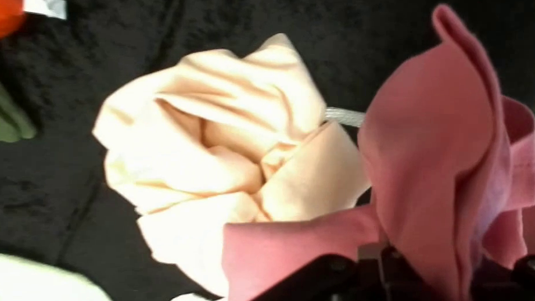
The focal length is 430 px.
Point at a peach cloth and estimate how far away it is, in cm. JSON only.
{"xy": [226, 155], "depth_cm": 34.2}
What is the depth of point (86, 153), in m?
0.41
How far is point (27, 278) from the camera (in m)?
0.45
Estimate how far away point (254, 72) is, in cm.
33.9
